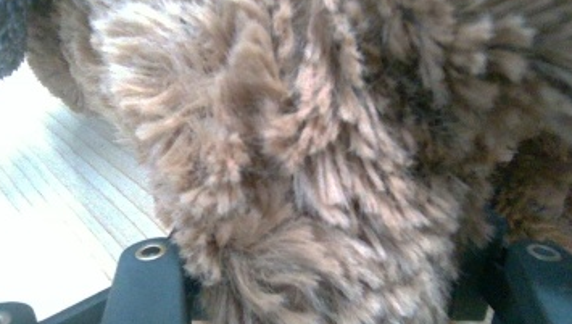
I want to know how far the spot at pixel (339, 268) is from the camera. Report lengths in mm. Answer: Its depth is about 63 millimeters.
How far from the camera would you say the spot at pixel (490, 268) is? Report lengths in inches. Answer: The camera is 2.8 inches from the spot at pixel (490, 268).
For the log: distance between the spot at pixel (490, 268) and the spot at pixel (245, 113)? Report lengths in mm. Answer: Looks like 59 millimeters.
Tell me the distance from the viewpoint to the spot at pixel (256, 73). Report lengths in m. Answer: It's about 0.067 meters away.
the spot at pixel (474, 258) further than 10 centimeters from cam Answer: No
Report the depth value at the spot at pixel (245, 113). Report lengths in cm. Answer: About 6.8 centimeters.
